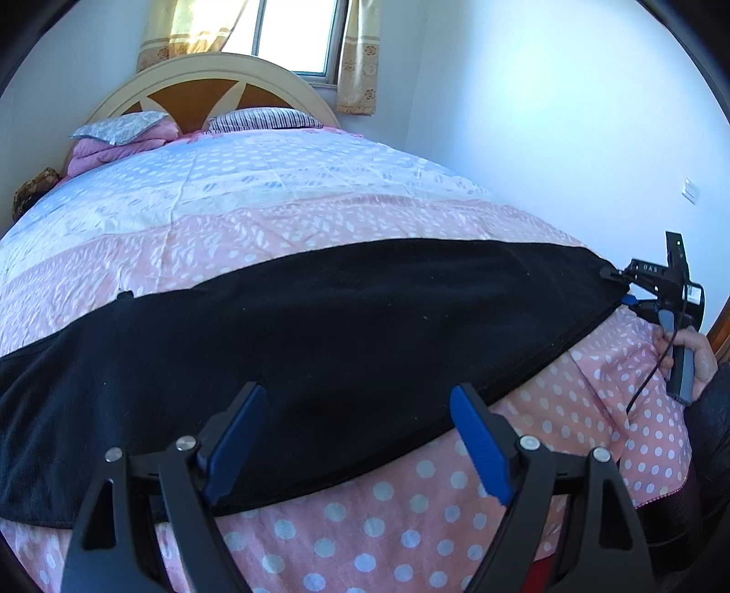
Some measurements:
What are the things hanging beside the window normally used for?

They are curtains, normally used to block light and give privacy.

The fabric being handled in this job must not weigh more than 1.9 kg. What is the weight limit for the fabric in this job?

The fabric must not weigh more than 1.9 kg.

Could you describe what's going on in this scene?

A large piece of black fabric is spread across a bed with a pink and white patterned cover. Two gripper jaws with blue pads reach in from the bottom, while a hand on the right holds a gripper-like device at the fabric's far end. Pillows, an arched headboard and a curtained window are in the background.

Compute the depth of the white wall located at (x=548, y=114) in camera coordinates. Measure in inches.

~36.8 in

Depth reading at the pink dotted bedspread located at (x=365, y=538) (inches)?

~3.7 in

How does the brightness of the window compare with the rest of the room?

The window is much brighter than the rest of the room and looks washed out.

Need depth of point (x=511, y=98) from the camera. Measure in inches.

~42.2 in

